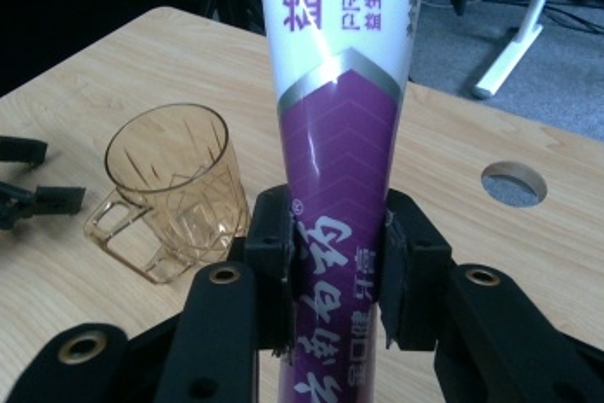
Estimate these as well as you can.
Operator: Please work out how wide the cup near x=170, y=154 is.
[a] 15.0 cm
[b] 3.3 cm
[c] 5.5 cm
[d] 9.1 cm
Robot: [d]
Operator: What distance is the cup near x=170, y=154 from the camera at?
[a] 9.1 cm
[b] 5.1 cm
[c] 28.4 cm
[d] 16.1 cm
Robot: [c]
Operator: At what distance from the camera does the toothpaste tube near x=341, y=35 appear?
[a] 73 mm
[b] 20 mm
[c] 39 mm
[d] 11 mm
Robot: [a]
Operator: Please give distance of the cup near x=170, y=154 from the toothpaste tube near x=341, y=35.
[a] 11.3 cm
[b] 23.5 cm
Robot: [b]
